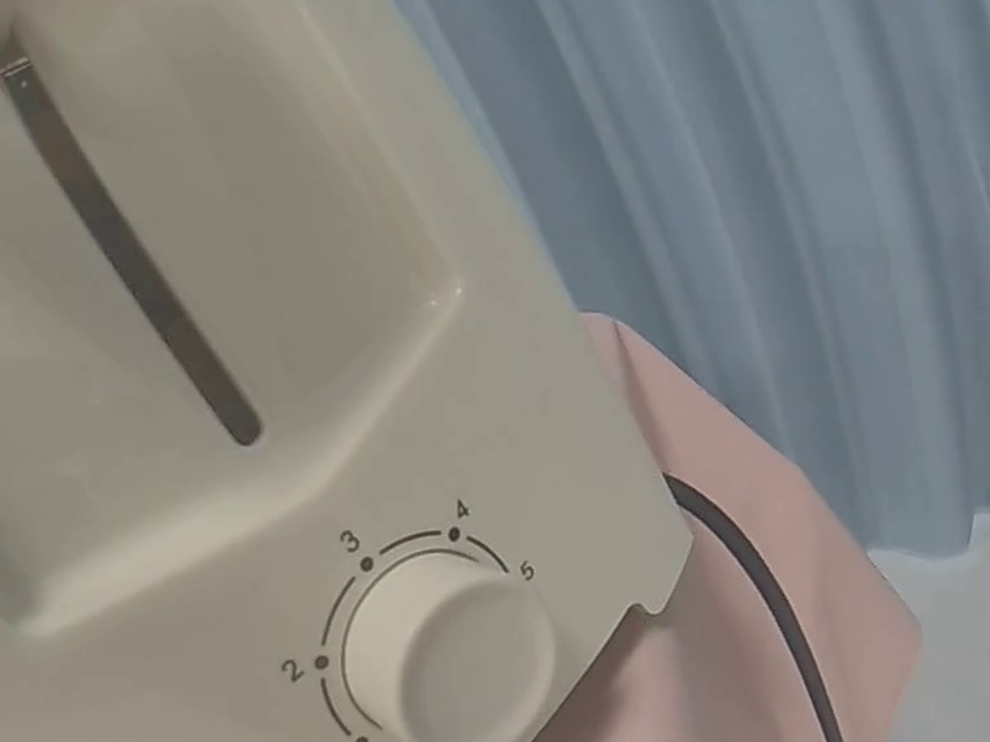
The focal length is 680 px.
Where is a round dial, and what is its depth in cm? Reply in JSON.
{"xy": [448, 651], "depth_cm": 8.8}
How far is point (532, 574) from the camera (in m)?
0.11
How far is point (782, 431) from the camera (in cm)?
93.1
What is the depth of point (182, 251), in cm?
7.9
